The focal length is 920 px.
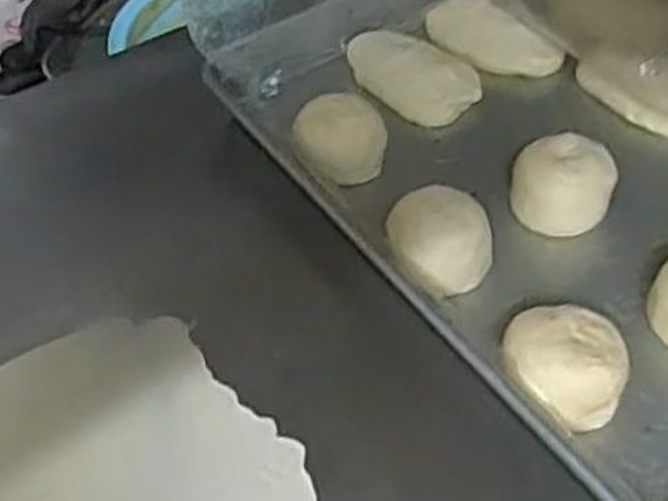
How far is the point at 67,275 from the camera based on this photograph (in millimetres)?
848

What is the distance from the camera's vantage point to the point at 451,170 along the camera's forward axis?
26.46 inches

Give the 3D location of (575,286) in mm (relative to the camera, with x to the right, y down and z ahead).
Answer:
(157, 24, 600)

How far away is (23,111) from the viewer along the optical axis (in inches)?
30.37

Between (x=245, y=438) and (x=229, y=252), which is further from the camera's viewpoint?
(x=229, y=252)

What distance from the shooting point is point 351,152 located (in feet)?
2.167

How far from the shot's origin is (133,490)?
0.530 metres

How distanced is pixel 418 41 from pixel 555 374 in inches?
12.89

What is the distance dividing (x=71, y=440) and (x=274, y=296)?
1.001 feet

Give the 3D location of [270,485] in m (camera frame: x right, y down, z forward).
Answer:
(-0.036, 0.133, 0.519)

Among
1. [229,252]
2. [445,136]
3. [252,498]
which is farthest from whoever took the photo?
[229,252]

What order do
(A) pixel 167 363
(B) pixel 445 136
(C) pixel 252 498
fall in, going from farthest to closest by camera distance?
(B) pixel 445 136, (A) pixel 167 363, (C) pixel 252 498

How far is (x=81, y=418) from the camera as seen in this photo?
0.566 metres

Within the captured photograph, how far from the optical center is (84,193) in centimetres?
81.6

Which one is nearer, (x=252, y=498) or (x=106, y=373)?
(x=252, y=498)

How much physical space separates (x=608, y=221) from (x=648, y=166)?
59 mm

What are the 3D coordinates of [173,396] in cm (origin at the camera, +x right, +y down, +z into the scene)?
(-9.9, 9.0, 56.6)

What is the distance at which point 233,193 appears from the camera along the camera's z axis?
2.657 ft

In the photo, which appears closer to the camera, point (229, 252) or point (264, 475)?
point (264, 475)

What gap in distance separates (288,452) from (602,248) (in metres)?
0.253

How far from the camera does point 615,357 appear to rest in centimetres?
51.6

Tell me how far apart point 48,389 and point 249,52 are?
1.017ft

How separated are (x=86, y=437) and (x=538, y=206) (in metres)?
0.324
